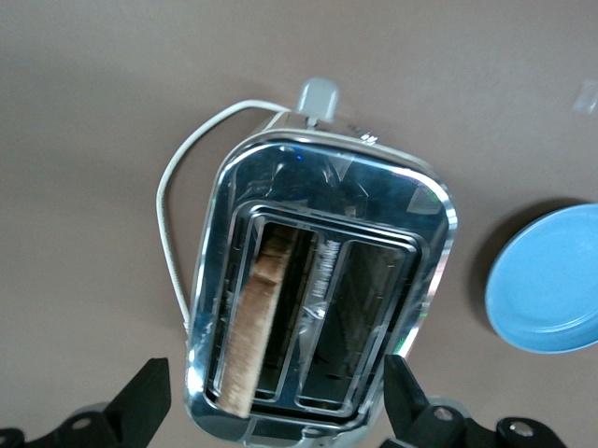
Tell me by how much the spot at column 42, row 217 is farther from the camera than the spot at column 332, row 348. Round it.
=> Approximately 13 centimetres
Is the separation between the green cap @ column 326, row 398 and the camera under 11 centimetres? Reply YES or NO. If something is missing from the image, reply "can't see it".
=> can't see it
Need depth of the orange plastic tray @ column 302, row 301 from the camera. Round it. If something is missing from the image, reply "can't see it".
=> can't see it
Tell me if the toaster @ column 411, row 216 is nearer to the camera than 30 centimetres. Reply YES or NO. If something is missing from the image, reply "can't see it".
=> YES
